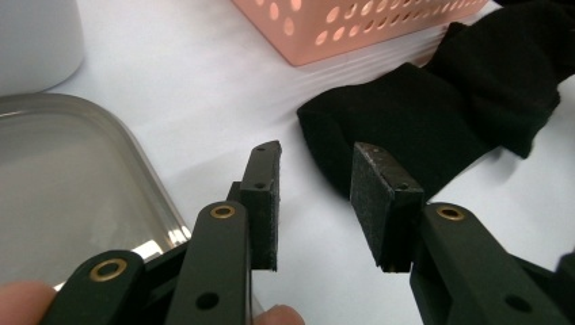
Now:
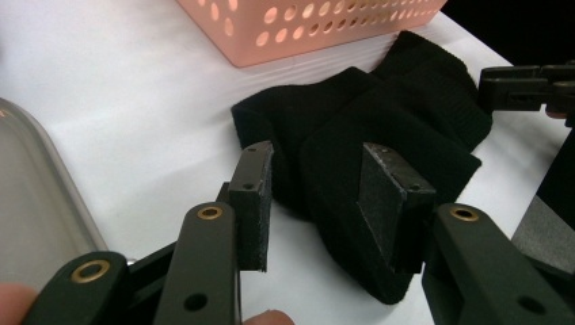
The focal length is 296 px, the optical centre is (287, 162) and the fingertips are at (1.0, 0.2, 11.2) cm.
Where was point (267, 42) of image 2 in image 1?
[325, 41]
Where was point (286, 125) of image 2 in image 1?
[349, 125]
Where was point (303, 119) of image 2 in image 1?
[363, 119]
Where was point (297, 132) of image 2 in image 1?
[361, 131]
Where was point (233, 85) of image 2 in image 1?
[293, 85]
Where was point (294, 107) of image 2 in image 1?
[356, 107]
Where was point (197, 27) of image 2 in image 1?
[252, 26]
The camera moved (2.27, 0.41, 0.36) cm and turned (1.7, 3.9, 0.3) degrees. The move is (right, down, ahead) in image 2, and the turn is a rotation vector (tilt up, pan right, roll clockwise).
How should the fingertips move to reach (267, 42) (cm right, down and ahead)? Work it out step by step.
Match in image 1: (325, 41)
Lens distortion: small
With the camera's turn undone = (325, 41) rotated by (-1.7, -3.9, -0.3) degrees = (304, 52)
Parallax in x = 304 - 267 = 37 px
Pixels from centre = 304 - 287 = 17 px
Depth = (focal length · move right - pixels from centre · move ahead) / parallax = (296 · 2.27 - 17 · 0.36) / 37 = (671.92 - 6.12) / 37 = 665.8 / 37 = 18.0 cm
Right of the camera = (x - centre x) · depth / focal length = (267 - 287) · 18.0 / 296 = -1.2 cm
Down from the camera = (y - centre y) · depth / focal length = (42 - 162) · 18.0 / 296 = -7.3 cm
From the fingertips = (right, down, depth) - fingertips = (-1.2, -7.3, 18.0) - (1.0, 0.2, 11.2) = (-2.2, -7.5, 6.8) cm
Is that point where the fingertips would close? no
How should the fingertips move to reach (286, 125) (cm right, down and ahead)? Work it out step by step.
Match in image 1: (349, 125)
Lens distortion: small
With the camera's turn undone = (349, 125) rotated by (-1.7, -3.9, -0.3) degrees = (328, 134)
Parallax in x = 328 - 286 = 42 px
Pixels from centre = 328 - 287 = 41 px
Depth = (focal length · move right - pixels from centre · move ahead) / parallax = (296 · 2.27 - 41 · 0.36) / 42 = (671.92 - 14.76) / 42 = 657.16 / 42 = 15.6 cm
Right of the camera = (x - centre x) · depth / focal length = (286 - 287) · 15.6 / 296 = -0.1 cm
Down from the camera = (y - centre y) · depth / focal length = (125 - 162) · 15.6 / 296 = -1.9 cm
From the fingertips = (right, down, depth) - fingertips = (-0.1, -1.9, 15.6) - (1.0, 0.2, 11.2) = (-1.1, -2.1, 4.4) cm
Is that point where the fingertips would close? no
